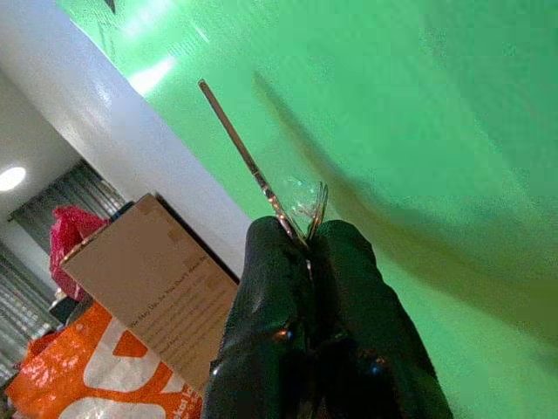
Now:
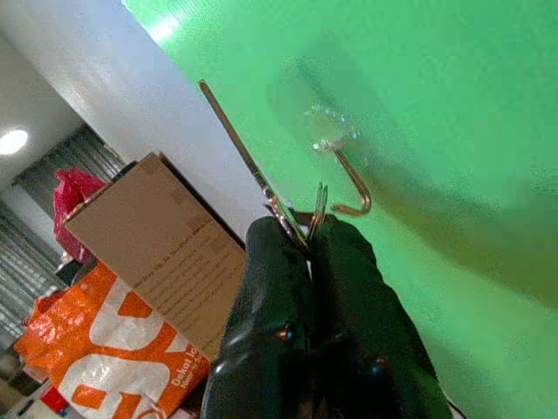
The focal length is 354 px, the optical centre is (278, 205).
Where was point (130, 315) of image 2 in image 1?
[125, 355]
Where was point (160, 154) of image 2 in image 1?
[157, 194]
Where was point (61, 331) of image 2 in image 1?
[54, 374]
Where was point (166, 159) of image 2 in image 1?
[162, 199]
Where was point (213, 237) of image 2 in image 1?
[208, 275]
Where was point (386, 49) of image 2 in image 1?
[344, 145]
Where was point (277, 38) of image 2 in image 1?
[257, 123]
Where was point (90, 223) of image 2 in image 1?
[87, 263]
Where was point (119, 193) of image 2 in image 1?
[116, 233]
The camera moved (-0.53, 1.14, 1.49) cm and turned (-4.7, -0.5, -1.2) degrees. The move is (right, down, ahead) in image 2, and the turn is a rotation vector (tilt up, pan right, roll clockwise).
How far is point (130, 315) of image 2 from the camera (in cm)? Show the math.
Match in image 1: (125, 355)
Lens distortion: small
With the camera's turn undone = (125, 355) rotated by (4.7, 0.5, 1.2) degrees = (130, 318)
Parallax in y = 318 − 315 = 3 px, too small to triangulate
Depth by eye ≈ 67.1 cm
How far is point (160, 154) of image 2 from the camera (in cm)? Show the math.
Match in image 1: (157, 194)
Lens distortion: small
With the camera's turn undone = (157, 194) rotated by (4.7, 0.5, 1.2) degrees = (160, 162)
Parallax in y = 162 − 154 = 8 px, too small to triangulate
Depth by eye ≈ 57.3 cm
